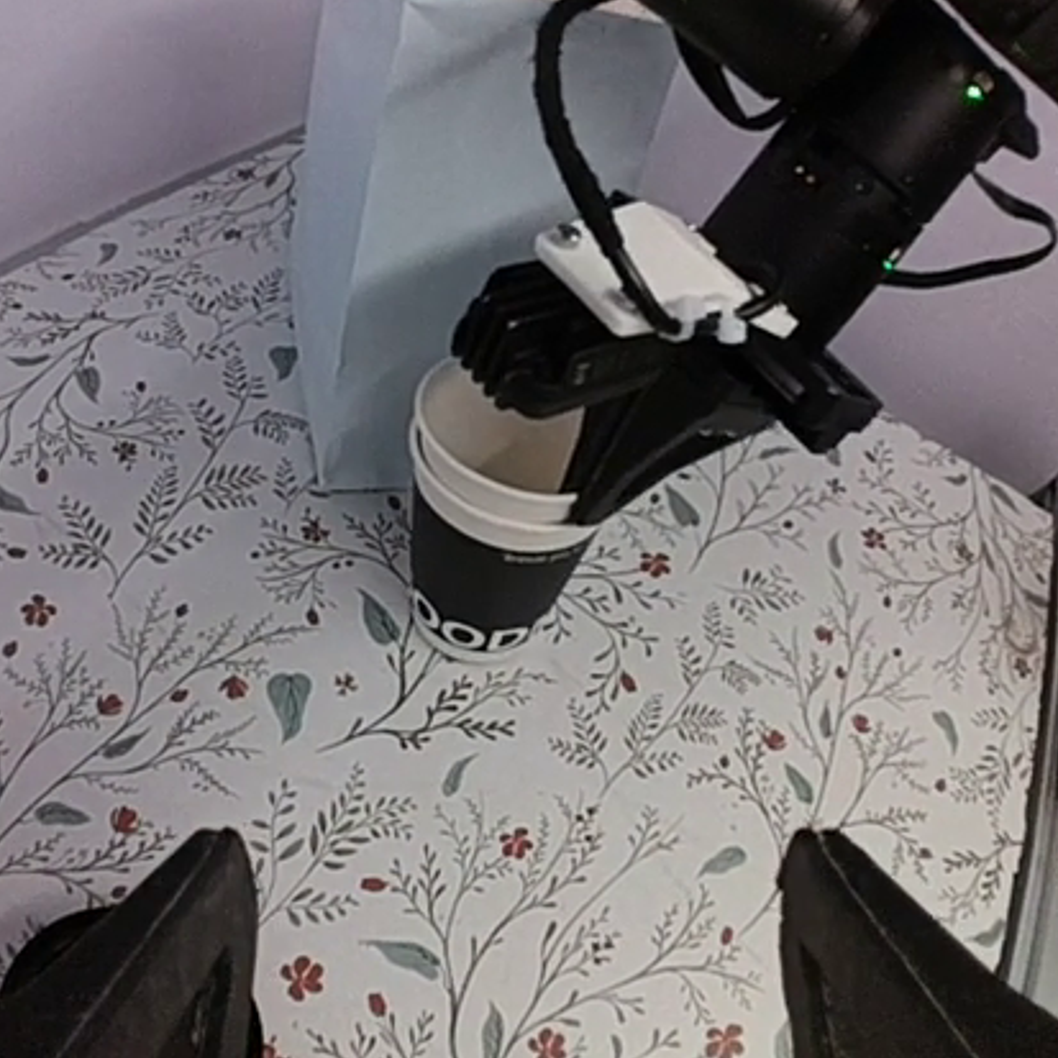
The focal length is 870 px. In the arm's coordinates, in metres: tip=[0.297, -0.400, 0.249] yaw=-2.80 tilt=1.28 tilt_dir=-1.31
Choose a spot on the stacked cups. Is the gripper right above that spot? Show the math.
Stacked cups: at (485, 587)
Where the gripper would land: below the picture
Error right in the picture ≈ 0.032 m
Error up in the picture ≈ 0.187 m
Picture right, in the arm's axes = (cos(yaw), sin(yaw)) = (cos(-2.80), sin(-2.80)) = (-0.942, -0.335)
Picture up, in the arm's axes = (-sin(yaw), cos(yaw)) = (0.335, -0.942)
Move = error right × picture right + error up × picture up = 0.032 × (-0.942, -0.335) + 0.187 × (0.335, -0.942) = (0.033, -0.187) m
Target = tip + move = (0.297, -0.400) + (0.033, -0.187) = (0.330, -0.587) m
Distance to move = √(0.033² + (-0.187)²) = 0.190 m
Lined up (within 0.02 m)? 0.190 ≥ 0.02, so no
